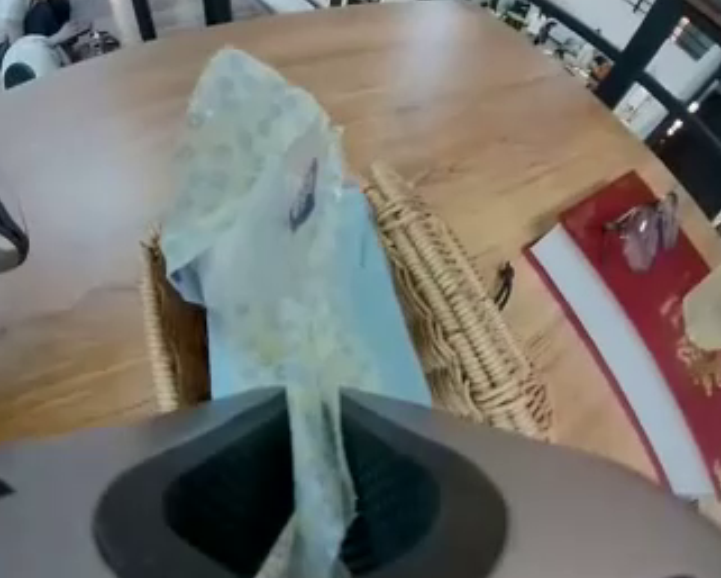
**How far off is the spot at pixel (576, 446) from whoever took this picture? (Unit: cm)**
23.6 centimetres

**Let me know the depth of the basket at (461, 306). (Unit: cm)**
15.6 centimetres

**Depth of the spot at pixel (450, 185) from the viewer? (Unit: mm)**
308 millimetres

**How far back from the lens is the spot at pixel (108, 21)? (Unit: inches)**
59.0 inches

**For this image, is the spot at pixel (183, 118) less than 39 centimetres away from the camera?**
yep

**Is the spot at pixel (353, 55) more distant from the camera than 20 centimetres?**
yep

